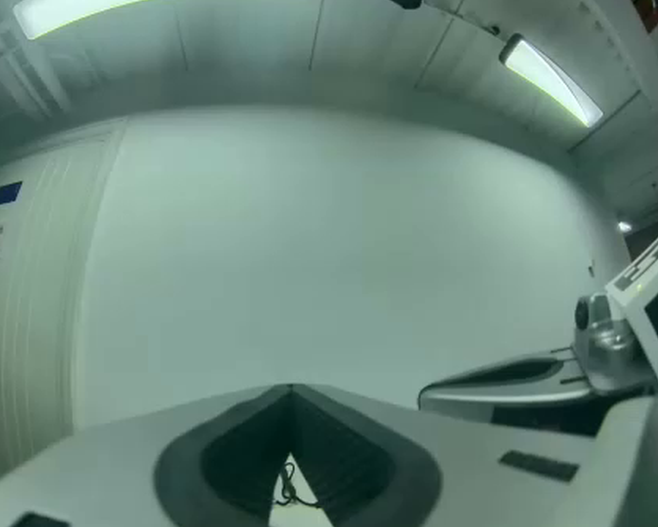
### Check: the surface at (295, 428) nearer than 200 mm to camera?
Yes

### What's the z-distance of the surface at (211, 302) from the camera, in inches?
The distance between the lens and the surface at (211, 302) is 23.2 in.

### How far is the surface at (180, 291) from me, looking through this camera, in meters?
From the lens, the surface at (180, 291) is about 0.574 m away.

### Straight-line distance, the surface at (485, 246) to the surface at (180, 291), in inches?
The straight-line distance between the surface at (485, 246) and the surface at (180, 291) is 43.3 in.

